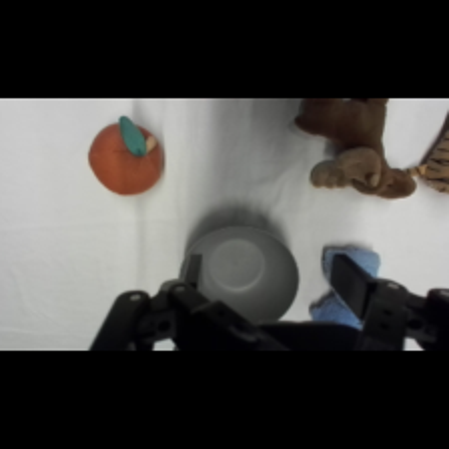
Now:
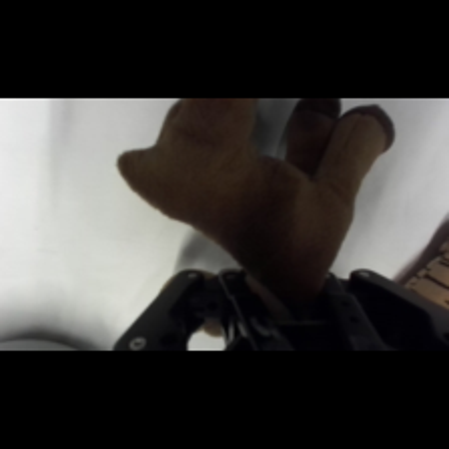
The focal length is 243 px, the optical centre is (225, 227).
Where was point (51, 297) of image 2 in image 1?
[233, 203]
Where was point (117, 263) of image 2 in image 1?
[266, 176]
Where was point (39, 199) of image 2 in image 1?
[225, 149]
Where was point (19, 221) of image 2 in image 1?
[215, 163]
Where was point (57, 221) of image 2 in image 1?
[234, 159]
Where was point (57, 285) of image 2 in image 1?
[235, 195]
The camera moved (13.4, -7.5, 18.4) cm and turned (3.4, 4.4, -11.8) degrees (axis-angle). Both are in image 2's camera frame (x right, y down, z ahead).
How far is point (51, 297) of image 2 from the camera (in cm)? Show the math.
In image 1: (233, 203)
Lens distortion: small
Corrected for the turn = (233, 203) rotated by (-3.4, -4.4, 11.8) degrees = (218, 218)
Shift in x = 218 - 51 = 167 px
Pixels from centre = 218 - 225 = -7 px
Depth = (focal length * move right - pixels from centre * move ahead) / shift = (243 * 13.4 - (-7) * 18.4) / 167 = (3256.2 - (-128.8)) / 167 = 3385 / 167 = 20.3 cm
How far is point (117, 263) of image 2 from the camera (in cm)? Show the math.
In image 1: (266, 176)
Lens distortion: small
Corrected for the turn = (266, 176) rotated by (-3.4, -4.4, 11.8) degrees = (255, 199)
Shift in x = 255 - 117 = 138 px
Pixels from centre = 255 - 225 = 30 px
Depth = (focal length * move right - pixels from centre * move ahead) / shift = (243 * 13.4 - 30 * 18.4) / 138 = (3256.2 - 552) / 138 = 2704.2 / 138 = 19.6 cm
